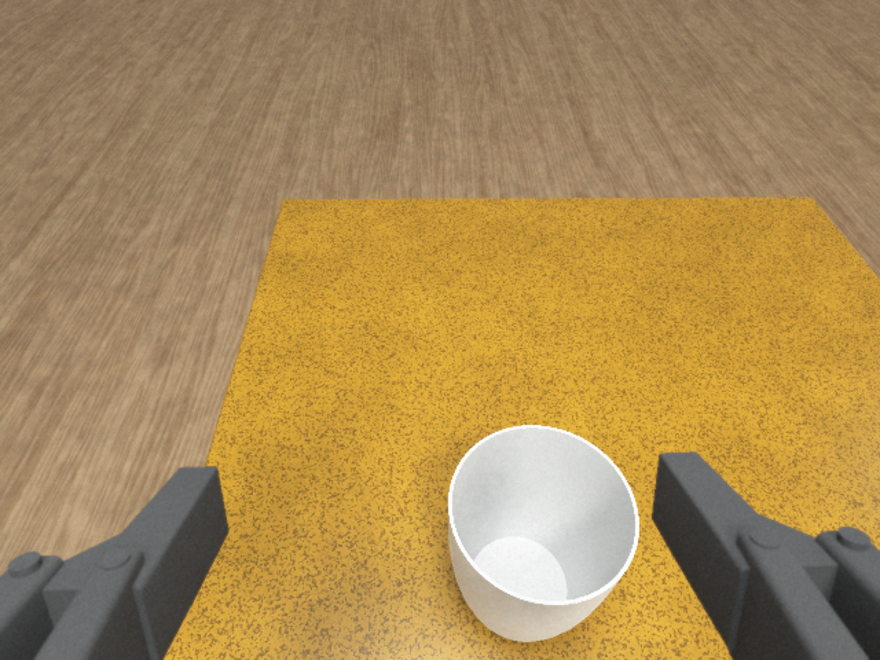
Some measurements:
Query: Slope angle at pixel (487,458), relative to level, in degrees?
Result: 89 deg
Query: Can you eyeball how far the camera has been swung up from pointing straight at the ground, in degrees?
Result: 43 deg
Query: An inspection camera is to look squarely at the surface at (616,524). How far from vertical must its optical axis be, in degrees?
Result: 88 deg
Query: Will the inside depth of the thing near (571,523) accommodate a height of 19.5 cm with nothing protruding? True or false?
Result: False
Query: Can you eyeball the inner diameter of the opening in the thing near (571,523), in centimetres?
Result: 8.3 cm
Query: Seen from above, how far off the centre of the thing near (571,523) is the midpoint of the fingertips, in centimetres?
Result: 7.4 cm
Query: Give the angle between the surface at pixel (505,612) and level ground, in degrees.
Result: 88 deg
